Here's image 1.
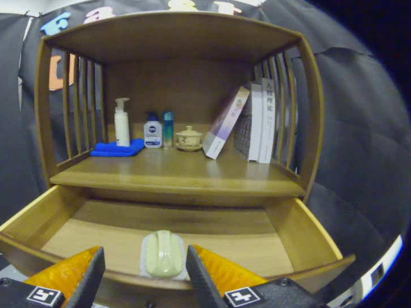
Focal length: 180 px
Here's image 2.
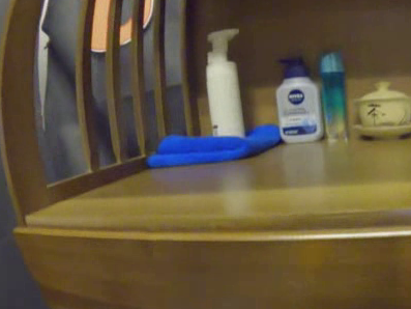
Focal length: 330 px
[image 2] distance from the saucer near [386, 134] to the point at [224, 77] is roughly 24 centimetres
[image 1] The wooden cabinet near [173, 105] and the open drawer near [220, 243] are 51 centimetres apart.
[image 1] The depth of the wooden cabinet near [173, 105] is 61 centimetres.
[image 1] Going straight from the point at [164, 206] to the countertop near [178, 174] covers 13 centimetres.
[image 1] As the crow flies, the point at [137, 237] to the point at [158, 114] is 47 centimetres.
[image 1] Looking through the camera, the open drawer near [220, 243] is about 31 centimetres away.
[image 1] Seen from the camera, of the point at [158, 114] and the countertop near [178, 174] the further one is the point at [158, 114].
